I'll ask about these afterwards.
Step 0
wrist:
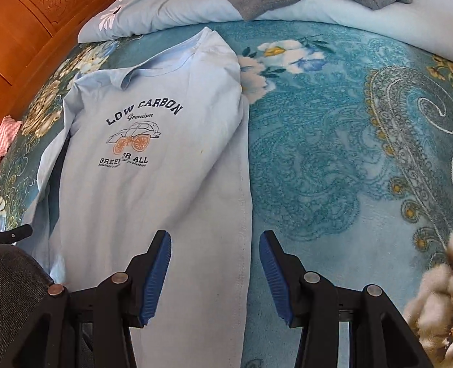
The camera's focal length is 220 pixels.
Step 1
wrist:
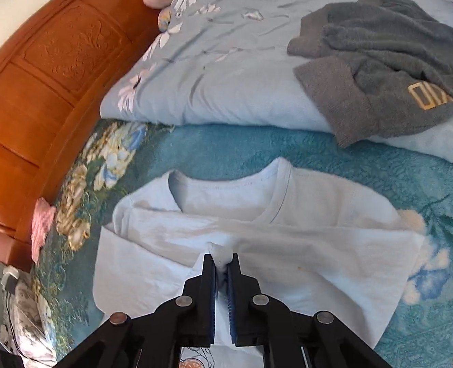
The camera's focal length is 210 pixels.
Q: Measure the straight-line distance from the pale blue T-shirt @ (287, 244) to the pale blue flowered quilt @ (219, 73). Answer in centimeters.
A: 21.7 cm
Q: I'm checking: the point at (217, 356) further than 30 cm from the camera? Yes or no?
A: no
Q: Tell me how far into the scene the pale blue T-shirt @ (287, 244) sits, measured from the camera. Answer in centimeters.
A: 14.4 cm
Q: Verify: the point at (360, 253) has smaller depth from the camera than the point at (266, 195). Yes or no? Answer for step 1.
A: yes
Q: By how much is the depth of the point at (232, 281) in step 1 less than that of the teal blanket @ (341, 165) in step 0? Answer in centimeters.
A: 8.8 cm
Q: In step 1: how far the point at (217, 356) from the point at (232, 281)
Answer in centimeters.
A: 11.5 cm
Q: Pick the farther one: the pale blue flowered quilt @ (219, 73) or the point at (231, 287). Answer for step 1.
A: the pale blue flowered quilt @ (219, 73)
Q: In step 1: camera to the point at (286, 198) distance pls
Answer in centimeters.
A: 17.3 cm
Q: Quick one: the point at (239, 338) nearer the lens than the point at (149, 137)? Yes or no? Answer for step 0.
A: yes
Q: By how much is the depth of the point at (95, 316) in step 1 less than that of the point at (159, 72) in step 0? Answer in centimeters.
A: 10.1 cm
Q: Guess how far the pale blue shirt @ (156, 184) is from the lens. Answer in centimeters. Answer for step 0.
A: 22.9 cm
